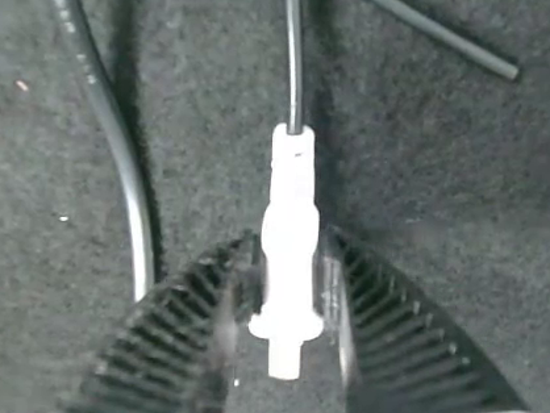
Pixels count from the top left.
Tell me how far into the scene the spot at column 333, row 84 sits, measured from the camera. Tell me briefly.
0.108 m, roughly.

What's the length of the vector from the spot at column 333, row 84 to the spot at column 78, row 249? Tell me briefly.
Looks like 0.066 m.

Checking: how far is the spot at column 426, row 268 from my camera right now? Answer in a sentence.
The depth is 0.125 m.

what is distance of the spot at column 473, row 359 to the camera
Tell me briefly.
Close to 0.091 m.

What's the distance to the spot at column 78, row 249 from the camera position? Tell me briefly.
About 0.133 m.

